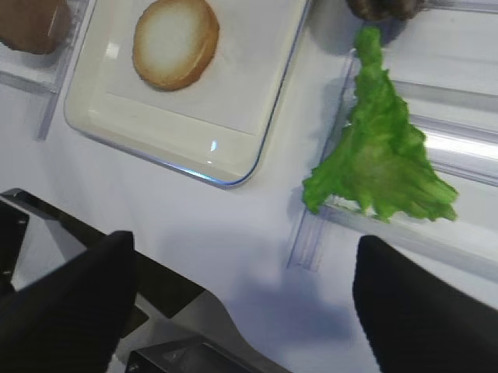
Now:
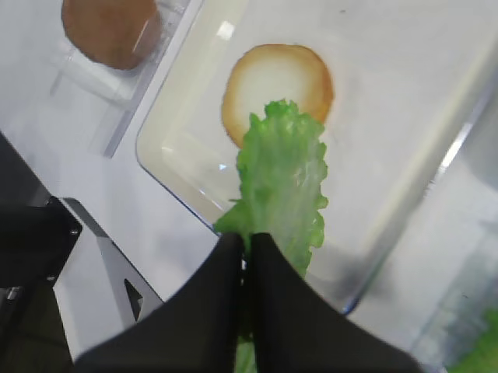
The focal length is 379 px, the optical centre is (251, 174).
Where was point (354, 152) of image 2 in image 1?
[243, 63]
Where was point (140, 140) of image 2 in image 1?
[68, 107]
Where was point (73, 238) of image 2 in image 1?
[22, 228]
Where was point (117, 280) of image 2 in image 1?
hidden
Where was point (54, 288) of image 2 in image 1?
[11, 282]
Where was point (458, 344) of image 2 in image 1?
hidden
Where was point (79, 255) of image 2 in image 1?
[30, 241]
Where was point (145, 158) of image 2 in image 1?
[75, 122]
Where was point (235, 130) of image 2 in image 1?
[147, 73]
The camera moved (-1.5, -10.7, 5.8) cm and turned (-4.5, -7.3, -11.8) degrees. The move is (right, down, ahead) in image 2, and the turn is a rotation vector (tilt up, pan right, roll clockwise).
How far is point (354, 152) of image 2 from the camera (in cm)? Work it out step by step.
Same point in image 1: (243, 63)
Lens distortion: small
Corrected for the turn = (243, 63) rotated by (4.5, 7.3, 11.8) degrees = (318, 35)
Shift in y = 35 - 152 = -117 px
Pixels from centre = 35 - 174 = -139 px
Depth = (focal length * move down - pixels from centre * move ahead) / shift = (379 * (-10.7) - (-139) * 5.8) / (-117) = (-4055.3 - (-806.2)) / (-117) = -3249.1 / (-117) = 27.8 cm
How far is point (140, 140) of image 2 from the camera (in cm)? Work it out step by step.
Same point in image 1: (68, 107)
Lens distortion: small
Corrected for the turn = (68, 107) rotated by (4.5, 7.3, 11.8) degrees = (141, 50)
Shift in y = 50 - 140 = -90 px
Pixels from centre = 50 - 174 = -124 px
Depth = (focal length * move down - pixels from centre * move ahead) / shift = (379 * (-10.7) - (-124) * 5.8) / (-90) = (-4055.3 - (-719.2)) / (-90) = -3336.1 / (-90) = 37.1 cm
